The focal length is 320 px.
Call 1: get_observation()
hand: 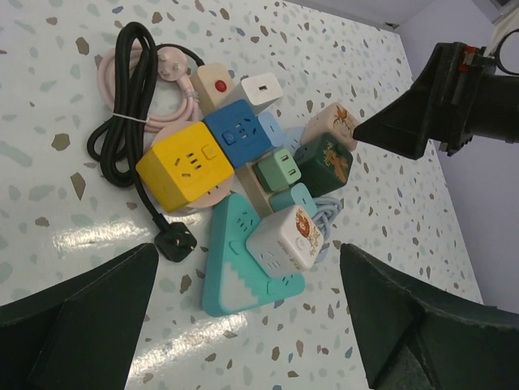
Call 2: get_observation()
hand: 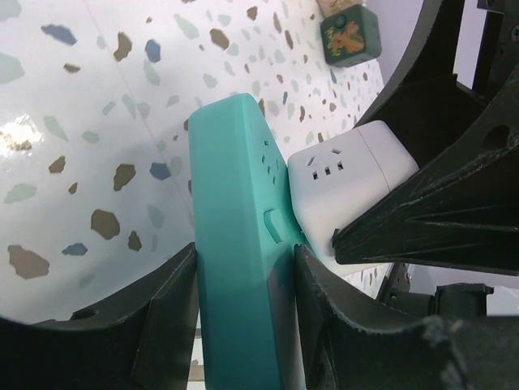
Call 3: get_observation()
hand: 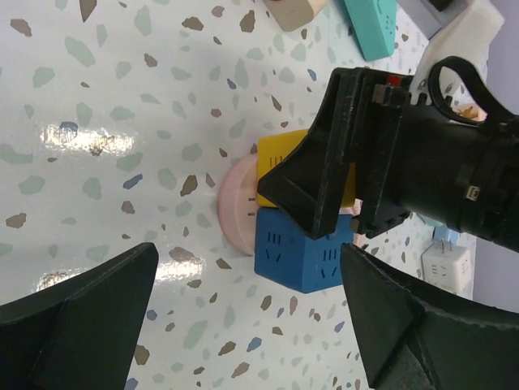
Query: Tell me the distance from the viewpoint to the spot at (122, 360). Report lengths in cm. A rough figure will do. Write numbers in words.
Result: Eleven centimetres
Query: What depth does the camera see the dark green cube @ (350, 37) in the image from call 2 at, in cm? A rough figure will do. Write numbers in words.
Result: Thirty-eight centimetres
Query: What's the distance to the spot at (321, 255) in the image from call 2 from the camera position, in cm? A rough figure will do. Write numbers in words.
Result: Fifteen centimetres
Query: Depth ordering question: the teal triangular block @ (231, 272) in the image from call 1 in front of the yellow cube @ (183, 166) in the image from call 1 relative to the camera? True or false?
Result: False
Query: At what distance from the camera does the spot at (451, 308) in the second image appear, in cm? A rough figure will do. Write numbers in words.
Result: Forty-three centimetres
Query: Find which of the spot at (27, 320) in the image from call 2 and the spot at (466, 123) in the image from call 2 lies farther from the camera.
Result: The spot at (466, 123) in the image from call 2
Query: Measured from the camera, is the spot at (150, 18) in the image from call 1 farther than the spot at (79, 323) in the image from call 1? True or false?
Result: True
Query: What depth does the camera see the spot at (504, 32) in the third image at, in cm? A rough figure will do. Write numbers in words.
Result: Sixty-eight centimetres
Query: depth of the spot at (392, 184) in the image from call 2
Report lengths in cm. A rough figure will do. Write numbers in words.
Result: Thirteen centimetres
